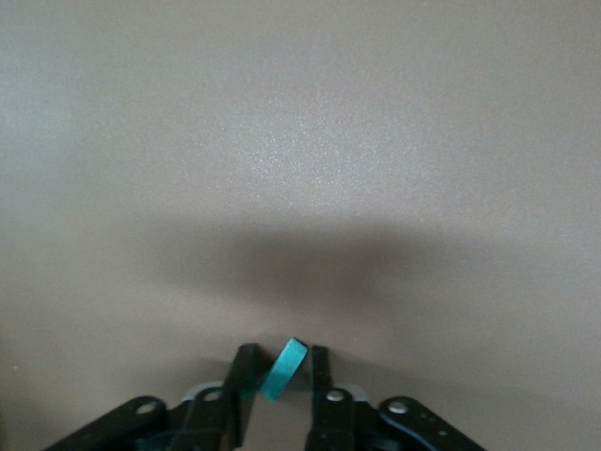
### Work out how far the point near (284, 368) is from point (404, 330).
5.2 centimetres

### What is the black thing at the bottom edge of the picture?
a two-fingered robot gripper

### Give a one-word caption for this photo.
Gripper

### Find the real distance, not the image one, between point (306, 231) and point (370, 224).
2.7 centimetres

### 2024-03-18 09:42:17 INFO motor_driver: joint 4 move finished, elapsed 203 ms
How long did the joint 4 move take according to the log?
203 ms

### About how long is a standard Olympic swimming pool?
50 metres

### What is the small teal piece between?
the two black gripper fingers

